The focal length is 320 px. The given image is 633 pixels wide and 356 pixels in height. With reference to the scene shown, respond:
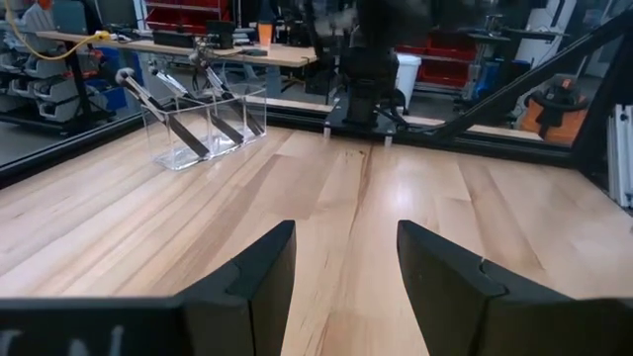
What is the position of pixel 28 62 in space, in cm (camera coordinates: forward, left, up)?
(216.5, 198.5, 80.6)

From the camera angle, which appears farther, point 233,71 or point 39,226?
point 233,71

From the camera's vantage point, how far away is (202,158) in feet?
1.481

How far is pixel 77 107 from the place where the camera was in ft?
8.147

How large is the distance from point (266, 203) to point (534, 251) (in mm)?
287

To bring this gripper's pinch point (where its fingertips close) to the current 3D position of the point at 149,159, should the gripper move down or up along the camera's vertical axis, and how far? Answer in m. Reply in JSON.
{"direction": "up", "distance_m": 0.049}

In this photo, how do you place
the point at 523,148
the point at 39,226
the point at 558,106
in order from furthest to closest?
1. the point at 558,106
2. the point at 523,148
3. the point at 39,226

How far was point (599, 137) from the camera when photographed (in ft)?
1.586

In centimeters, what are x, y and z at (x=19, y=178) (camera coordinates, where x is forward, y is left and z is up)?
(37.3, 35.2, 0.3)

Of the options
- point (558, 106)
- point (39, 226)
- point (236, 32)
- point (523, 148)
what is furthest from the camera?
point (558, 106)

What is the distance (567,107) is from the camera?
2598 millimetres

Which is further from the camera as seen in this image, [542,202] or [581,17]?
[581,17]

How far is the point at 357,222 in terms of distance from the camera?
1.137 ft

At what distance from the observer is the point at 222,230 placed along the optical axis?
0.318 metres

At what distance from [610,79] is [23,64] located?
10.083ft

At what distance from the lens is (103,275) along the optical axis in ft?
0.842

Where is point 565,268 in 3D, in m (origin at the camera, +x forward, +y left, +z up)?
(0.303, -0.236, -0.084)

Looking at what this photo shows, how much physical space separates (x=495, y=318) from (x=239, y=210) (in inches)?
12.53

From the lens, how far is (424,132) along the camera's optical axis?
556mm

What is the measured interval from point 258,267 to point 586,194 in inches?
21.27

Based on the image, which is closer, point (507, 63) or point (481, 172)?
point (481, 172)

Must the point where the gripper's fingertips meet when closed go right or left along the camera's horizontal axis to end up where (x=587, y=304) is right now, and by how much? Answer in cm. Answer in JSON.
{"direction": "right", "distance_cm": 2.3}

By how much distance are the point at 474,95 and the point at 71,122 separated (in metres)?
3.721

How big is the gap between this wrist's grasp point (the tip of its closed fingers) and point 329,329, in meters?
0.147

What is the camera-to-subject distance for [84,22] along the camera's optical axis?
79.33 inches

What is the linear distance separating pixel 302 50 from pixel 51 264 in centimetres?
205.3

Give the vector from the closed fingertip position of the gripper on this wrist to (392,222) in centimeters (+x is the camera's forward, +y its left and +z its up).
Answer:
(24.1, -7.0, -2.7)
